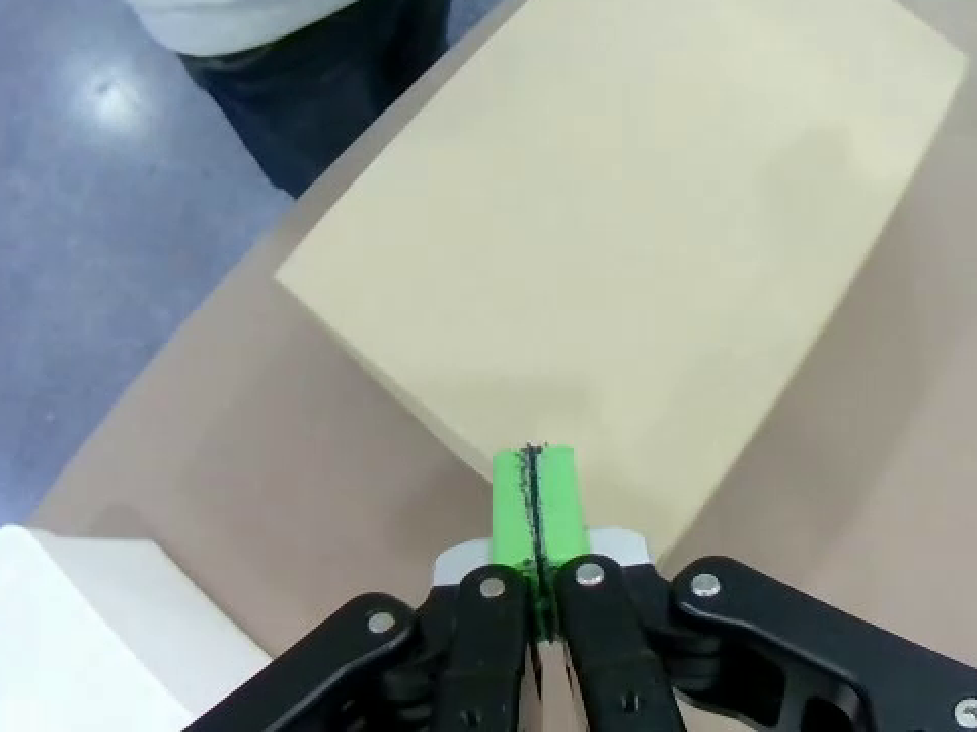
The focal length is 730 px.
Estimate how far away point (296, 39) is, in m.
0.585
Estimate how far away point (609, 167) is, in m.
0.342
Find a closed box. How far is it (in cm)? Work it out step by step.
Position in the image: (647, 205)
Edges: (456, 71), (820, 332)
Apparent size = sqrt((820 - 456)**2 + (332 - 71)**2) = 448 px
Real size ~ 21.4 cm
Depth = focal length * real size / apparent size = 730 * 21.4 / 448 = 34.9 cm
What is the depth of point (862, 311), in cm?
44.2
